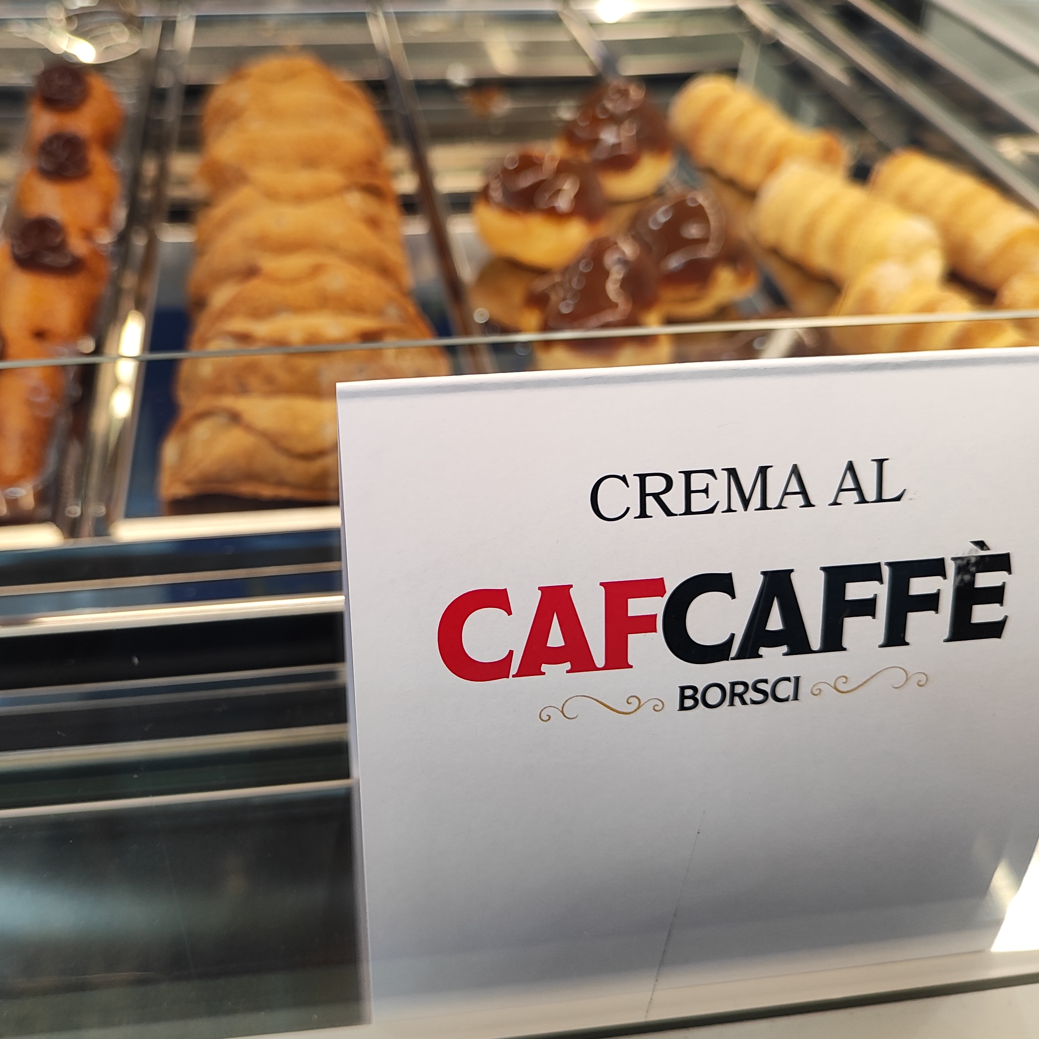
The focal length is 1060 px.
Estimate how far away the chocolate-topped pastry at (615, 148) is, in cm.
51.6
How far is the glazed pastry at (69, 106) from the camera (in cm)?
53.2
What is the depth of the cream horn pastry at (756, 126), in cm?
46.5
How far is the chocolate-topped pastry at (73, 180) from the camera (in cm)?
46.6
